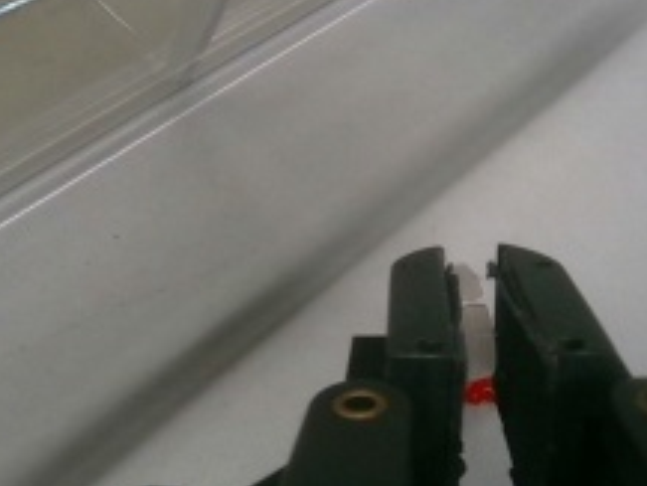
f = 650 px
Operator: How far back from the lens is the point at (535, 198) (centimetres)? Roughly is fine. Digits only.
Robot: 15
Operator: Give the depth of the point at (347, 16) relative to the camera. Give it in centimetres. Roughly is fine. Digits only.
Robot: 18
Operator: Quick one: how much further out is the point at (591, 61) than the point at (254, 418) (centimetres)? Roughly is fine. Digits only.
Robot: 5
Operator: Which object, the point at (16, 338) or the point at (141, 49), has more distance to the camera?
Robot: point at (141, 49)
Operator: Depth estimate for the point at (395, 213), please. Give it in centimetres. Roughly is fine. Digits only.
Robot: 15
